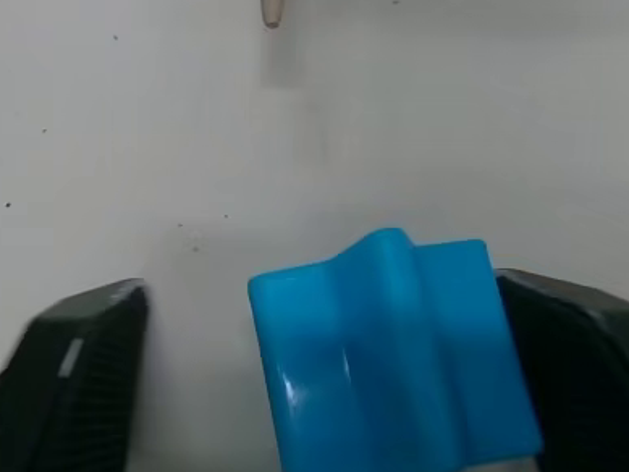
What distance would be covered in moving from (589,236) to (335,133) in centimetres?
4.6

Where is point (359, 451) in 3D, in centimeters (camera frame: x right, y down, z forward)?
(0.6, 2.7, 7.9)

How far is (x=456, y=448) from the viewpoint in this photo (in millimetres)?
75

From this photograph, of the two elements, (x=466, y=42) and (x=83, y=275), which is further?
(x=466, y=42)

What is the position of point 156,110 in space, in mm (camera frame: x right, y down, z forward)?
(-29, -23, 113)

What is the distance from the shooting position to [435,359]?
7.9cm

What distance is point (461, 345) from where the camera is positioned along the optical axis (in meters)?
0.084

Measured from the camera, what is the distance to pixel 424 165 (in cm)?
11.3

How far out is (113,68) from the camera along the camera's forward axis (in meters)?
0.115

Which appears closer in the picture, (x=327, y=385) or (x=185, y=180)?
(x=327, y=385)

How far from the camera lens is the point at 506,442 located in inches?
3.17

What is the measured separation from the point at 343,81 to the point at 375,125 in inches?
0.42

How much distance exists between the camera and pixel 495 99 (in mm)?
119

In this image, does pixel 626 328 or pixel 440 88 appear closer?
pixel 626 328

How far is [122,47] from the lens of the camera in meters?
0.117

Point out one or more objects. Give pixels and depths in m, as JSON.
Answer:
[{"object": "blue block", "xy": [395, 361], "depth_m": 0.078}]

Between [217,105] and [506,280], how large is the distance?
58 mm

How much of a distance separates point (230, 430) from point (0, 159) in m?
0.062
